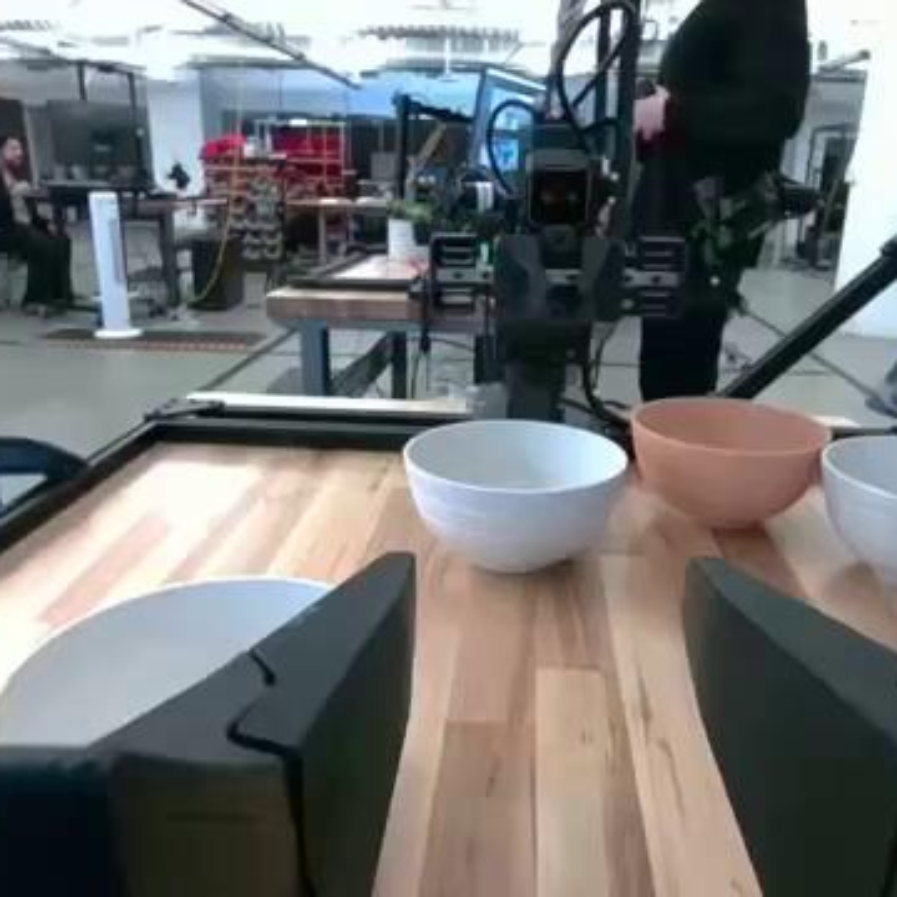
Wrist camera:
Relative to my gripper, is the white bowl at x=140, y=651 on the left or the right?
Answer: The white bowl at x=140, y=651? left.
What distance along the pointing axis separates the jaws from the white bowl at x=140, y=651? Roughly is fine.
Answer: Something like 7 inches.
